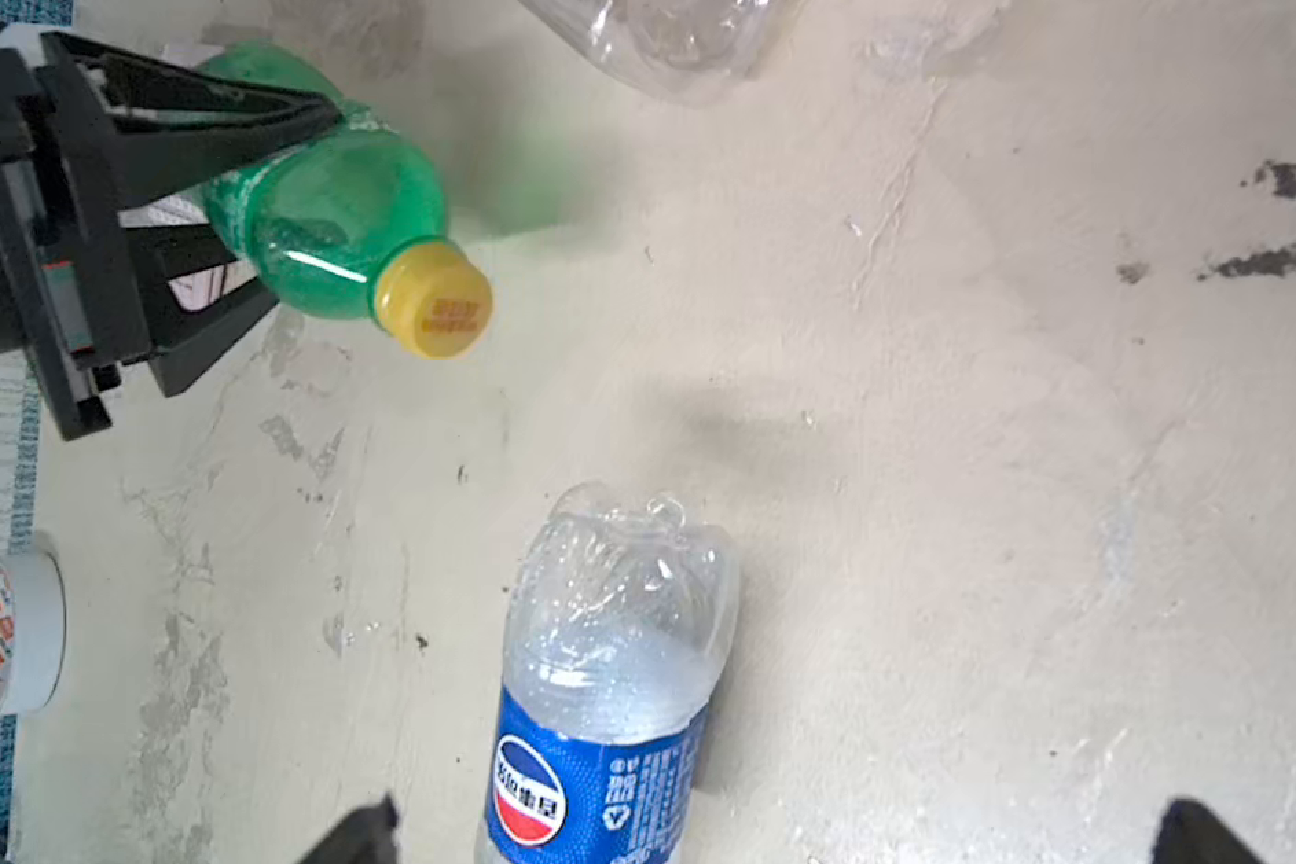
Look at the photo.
<question>Does the yellow cap at (433, 294) measure under 10 mm across?</question>
<answer>nope</answer>
<question>Relative to the green bottle at (333, 214), where is the yellow cap at (433, 294) along the camera's left/right, up/down and forward/back axes? In millimeters, please.</question>
<answer>right by 31 mm; down by 22 mm; back by 7 mm</answer>
